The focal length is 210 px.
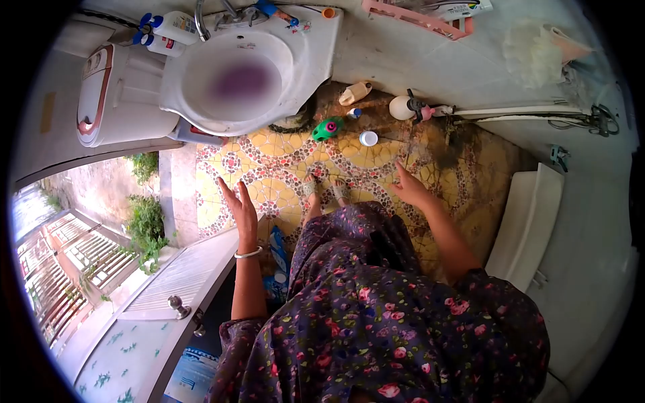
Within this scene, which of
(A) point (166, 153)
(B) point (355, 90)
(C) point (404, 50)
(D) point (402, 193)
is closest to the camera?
(D) point (402, 193)

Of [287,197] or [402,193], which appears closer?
[402,193]

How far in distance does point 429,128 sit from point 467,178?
54.5 cm

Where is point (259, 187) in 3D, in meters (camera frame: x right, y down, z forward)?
(-0.474, -0.087, 1.339)

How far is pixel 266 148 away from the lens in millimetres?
1269

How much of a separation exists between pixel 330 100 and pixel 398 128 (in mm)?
490

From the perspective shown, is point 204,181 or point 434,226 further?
point 204,181

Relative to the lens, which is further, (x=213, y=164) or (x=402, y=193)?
(x=213, y=164)

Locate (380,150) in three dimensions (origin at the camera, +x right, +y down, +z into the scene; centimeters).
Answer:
(33.3, -32.9, 132.4)

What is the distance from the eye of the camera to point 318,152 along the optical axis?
1.306 meters

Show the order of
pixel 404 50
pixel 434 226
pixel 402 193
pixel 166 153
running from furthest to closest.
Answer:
1. pixel 166 153
2. pixel 404 50
3. pixel 402 193
4. pixel 434 226

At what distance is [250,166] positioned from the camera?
1298 millimetres

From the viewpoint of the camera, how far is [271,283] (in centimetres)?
150.2

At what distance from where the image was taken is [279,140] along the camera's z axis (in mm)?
1264

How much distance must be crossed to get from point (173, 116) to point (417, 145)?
1.481m

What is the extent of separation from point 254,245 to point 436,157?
1399 mm

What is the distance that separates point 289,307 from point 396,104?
4.008 ft

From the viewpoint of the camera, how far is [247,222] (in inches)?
16.91

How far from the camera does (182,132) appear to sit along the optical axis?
745 millimetres

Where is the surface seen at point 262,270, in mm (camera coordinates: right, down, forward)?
(-526, 549, 1495)

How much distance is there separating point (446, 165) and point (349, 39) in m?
1.197

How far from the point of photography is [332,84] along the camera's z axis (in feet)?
3.772

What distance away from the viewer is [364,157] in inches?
52.17
